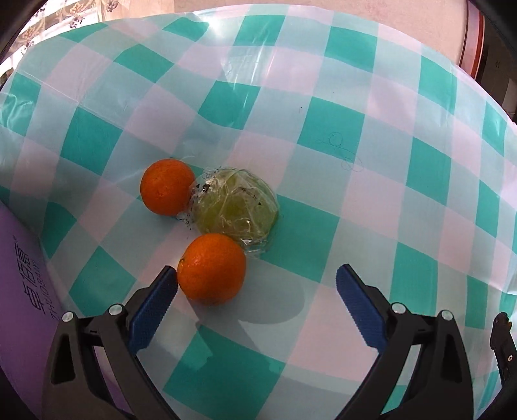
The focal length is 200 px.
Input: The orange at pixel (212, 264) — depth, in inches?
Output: I'd say 3.8 inches.
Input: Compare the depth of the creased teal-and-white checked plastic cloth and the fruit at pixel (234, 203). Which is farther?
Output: Probably the creased teal-and-white checked plastic cloth.
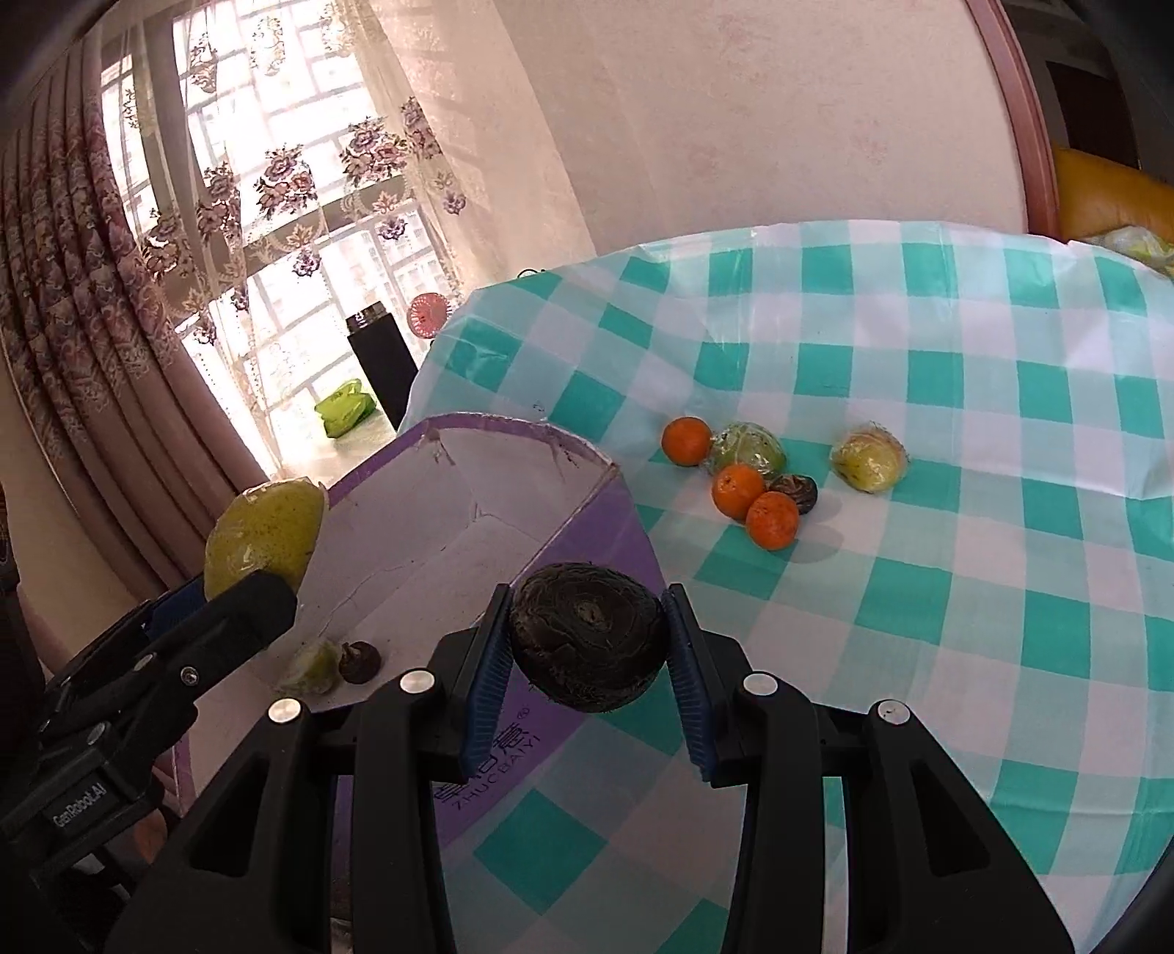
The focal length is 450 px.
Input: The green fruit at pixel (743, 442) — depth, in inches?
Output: I'd say 13.8 inches.
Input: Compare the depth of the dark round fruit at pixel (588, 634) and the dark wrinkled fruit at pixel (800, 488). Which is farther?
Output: Probably the dark wrinkled fruit.
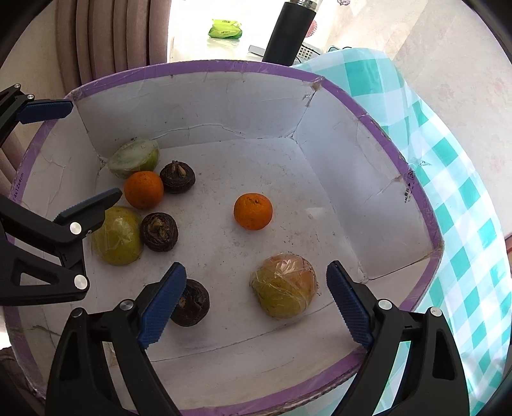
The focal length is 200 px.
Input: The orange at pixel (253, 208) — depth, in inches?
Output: I'd say 7.4 inches.
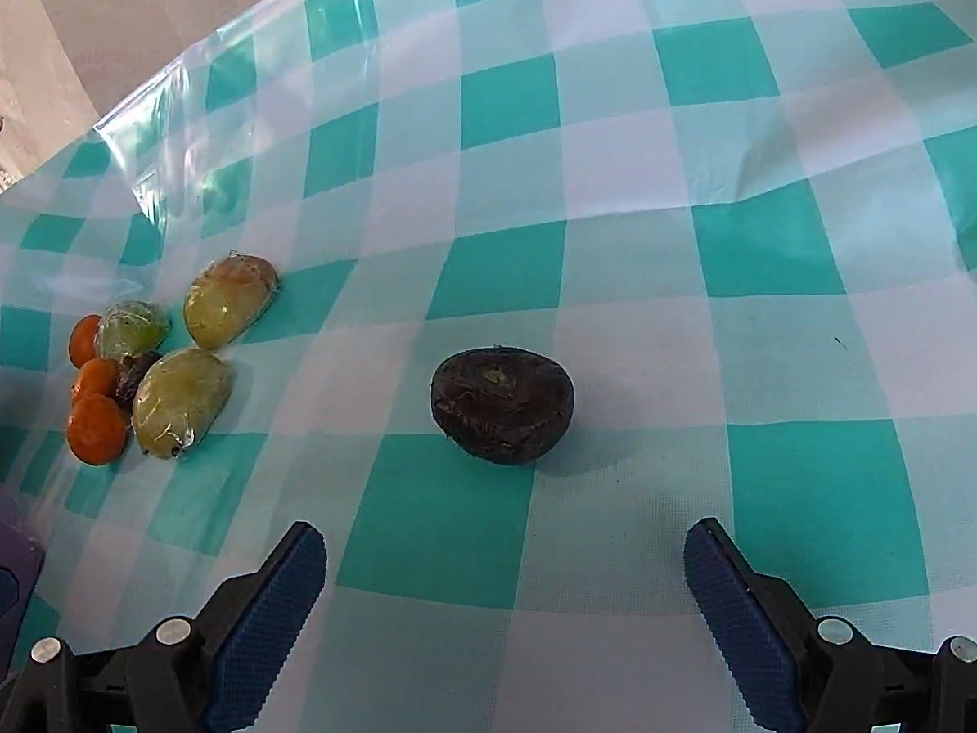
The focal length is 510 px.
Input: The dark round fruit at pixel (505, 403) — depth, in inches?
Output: I'd say 5.5 inches.
